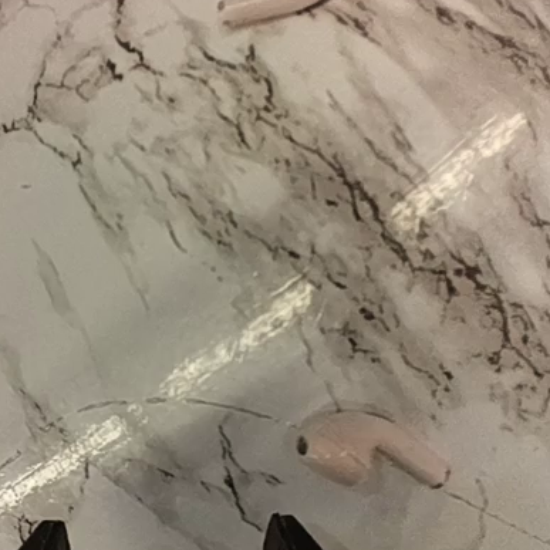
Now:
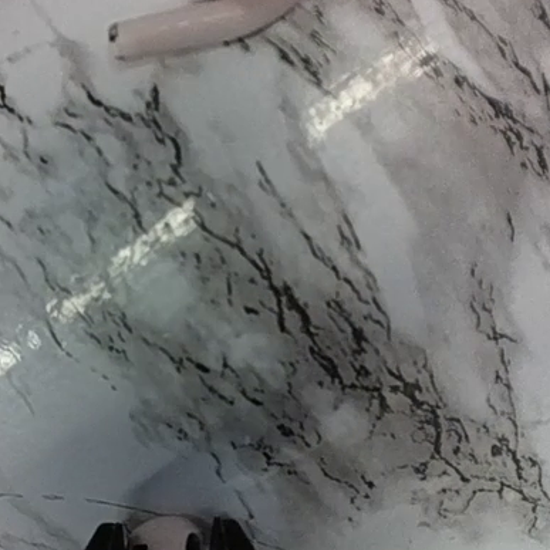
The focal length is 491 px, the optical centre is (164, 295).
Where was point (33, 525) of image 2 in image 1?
[132, 435]
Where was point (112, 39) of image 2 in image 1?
[220, 9]
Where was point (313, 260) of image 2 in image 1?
[376, 160]
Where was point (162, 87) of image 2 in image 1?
[257, 45]
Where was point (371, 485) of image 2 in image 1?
[450, 376]
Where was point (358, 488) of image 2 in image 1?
[438, 379]
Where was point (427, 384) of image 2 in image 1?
[486, 268]
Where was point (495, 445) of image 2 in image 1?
out of view
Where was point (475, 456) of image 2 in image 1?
[544, 347]
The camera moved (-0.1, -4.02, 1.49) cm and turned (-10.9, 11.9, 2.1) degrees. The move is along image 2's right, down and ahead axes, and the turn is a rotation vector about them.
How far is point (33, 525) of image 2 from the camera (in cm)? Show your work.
Same point in image 1: (132, 435)
Lens distortion: too large to triangulate
Depth ≈ 10.2 cm
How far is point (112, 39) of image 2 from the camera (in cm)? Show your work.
Same point in image 1: (220, 9)
Lens distortion: too large to triangulate
Depth ≈ 6.5 cm
